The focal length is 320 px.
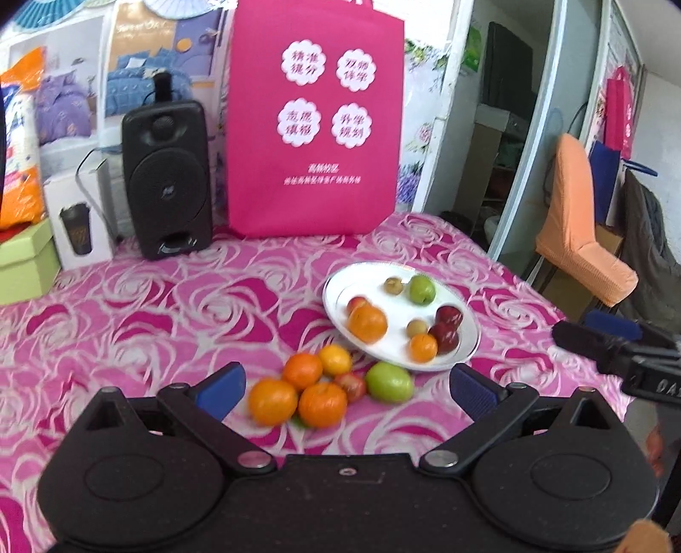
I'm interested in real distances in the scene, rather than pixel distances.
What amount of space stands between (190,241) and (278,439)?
1.061ft

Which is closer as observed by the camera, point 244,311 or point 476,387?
point 476,387

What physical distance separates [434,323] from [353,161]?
0.936 feet

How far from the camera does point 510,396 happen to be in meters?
0.08

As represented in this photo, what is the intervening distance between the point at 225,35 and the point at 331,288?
0.45 metres

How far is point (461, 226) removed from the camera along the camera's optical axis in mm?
2150

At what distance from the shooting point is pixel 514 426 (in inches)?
2.79

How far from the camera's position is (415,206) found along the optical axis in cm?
78.0

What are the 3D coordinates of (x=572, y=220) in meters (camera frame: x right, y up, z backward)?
(0.813, 0.258, -0.917)

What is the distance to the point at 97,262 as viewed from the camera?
1.231 feet

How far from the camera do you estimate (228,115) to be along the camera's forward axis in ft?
1.17

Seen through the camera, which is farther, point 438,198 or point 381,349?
point 438,198

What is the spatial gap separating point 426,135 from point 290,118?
38.7 centimetres

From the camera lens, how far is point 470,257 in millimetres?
580

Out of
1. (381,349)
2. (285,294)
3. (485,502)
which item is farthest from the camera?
(285,294)

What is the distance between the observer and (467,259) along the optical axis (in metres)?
0.57

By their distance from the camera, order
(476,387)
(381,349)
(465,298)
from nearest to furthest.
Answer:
(476,387), (381,349), (465,298)

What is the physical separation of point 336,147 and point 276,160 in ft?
0.33

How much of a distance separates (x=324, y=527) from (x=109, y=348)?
33.5 cm

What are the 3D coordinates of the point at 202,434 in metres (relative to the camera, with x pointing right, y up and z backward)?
(-0.036, -0.035, -0.066)

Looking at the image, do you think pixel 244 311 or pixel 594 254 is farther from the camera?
pixel 594 254

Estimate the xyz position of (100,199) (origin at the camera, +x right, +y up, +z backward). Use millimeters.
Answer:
(-354, 131, -336)

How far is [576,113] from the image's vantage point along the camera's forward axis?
0.92 meters
